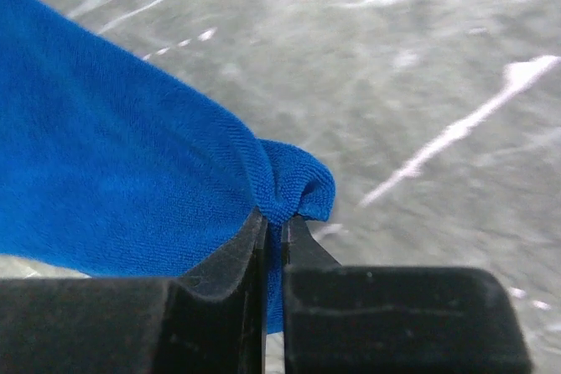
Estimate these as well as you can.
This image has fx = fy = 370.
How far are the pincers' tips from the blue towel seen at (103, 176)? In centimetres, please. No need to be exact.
8

